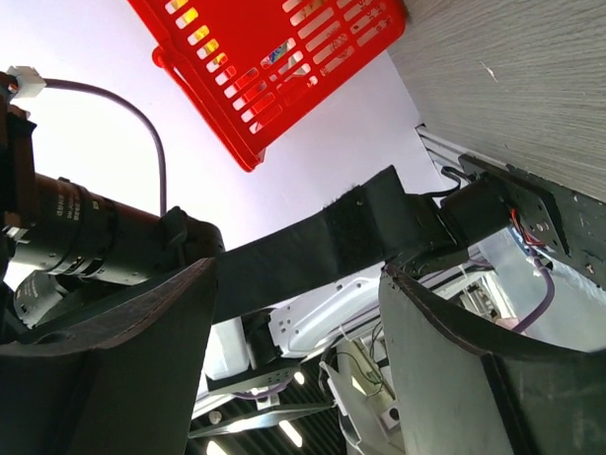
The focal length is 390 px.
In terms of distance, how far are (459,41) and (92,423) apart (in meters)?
0.371

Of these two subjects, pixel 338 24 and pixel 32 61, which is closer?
pixel 338 24

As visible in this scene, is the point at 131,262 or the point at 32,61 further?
the point at 32,61

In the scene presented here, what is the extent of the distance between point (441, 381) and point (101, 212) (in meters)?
0.236

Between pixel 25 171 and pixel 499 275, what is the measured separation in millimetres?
768

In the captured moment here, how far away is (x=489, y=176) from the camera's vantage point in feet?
1.372

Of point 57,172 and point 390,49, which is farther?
point 57,172

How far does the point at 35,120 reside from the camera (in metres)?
0.681

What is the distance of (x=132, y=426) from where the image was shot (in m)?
0.078

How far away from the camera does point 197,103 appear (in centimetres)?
40.1

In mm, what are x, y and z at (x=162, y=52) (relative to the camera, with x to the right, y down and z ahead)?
(-138, -172, 376)

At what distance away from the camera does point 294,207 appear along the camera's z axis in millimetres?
773

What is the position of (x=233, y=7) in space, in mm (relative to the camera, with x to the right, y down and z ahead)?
(-69, -219, 380)

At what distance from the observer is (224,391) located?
18.12 inches

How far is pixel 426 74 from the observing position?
470 mm

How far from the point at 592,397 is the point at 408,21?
458 mm

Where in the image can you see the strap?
[317, 237]

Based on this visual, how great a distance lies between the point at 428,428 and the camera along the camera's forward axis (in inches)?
3.57
